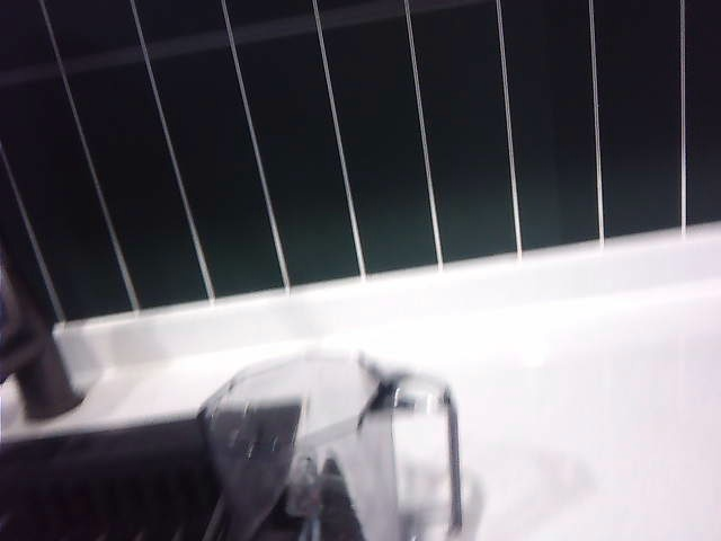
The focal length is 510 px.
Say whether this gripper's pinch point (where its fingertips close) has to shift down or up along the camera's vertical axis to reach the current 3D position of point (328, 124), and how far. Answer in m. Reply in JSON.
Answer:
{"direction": "up", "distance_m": 0.169}

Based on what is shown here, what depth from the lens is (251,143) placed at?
47.3 centimetres

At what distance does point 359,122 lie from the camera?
1.530 ft

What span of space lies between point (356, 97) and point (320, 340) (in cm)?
23.5

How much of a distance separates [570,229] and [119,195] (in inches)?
16.94

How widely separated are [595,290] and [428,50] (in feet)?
0.899

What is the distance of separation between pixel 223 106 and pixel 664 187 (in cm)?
41.3

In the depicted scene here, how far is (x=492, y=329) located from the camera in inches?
18.84

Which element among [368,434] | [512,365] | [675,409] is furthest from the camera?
[512,365]

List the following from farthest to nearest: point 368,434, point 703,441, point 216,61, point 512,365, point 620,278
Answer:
point 620,278
point 216,61
point 512,365
point 703,441
point 368,434

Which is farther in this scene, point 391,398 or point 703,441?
point 703,441

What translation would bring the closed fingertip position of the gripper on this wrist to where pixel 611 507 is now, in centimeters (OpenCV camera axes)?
(13.2, 8.3, 16.4)

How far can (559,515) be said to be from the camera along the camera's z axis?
0.260m

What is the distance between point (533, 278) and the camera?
49.5 cm

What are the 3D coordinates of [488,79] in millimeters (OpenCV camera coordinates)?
(107, -168, 455)

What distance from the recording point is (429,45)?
1.469ft

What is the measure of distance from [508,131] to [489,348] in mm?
197

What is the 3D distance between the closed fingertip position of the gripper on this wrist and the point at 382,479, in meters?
0.132

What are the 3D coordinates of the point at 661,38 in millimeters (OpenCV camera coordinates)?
(254, -199, 443)

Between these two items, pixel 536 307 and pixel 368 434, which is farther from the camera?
pixel 536 307

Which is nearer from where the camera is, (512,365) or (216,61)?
(512,365)

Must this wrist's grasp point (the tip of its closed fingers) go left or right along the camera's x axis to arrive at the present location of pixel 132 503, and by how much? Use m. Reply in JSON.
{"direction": "left", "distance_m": 0.166}

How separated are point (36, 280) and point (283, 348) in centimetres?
25.5

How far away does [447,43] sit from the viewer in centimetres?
44.7

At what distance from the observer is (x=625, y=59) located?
1.471ft

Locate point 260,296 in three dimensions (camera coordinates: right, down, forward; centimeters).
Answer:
(-10.6, 2.8, 51.2)

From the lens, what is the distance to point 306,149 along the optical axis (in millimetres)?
474
